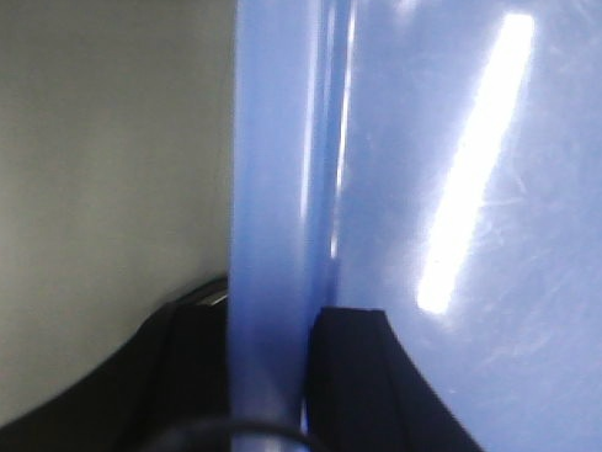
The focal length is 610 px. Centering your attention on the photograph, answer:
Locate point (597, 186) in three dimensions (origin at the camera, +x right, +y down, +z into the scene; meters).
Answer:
(0.073, -0.010, 0.156)

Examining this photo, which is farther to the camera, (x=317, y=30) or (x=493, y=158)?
(x=493, y=158)

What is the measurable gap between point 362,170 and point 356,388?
0.255ft

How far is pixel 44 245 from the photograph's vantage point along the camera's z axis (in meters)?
0.929

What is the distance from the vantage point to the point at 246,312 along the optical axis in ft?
0.340

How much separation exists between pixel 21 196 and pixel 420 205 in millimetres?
891

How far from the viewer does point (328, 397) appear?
0.283 ft

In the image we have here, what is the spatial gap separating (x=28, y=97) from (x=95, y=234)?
0.230 metres

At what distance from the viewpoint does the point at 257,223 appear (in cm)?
10.6

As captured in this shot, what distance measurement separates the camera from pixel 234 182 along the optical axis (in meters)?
0.109

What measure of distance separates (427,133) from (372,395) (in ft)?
0.277

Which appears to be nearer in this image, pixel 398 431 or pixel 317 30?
pixel 398 431

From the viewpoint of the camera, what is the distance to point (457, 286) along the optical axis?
0.164 m

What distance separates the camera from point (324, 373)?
93 millimetres

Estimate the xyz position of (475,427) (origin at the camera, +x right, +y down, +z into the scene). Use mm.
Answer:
(48, 56, 175)

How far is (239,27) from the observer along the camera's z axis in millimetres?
101

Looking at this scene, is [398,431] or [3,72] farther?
[3,72]

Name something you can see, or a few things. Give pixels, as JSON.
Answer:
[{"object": "thin black cable", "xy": [203, 435]}]
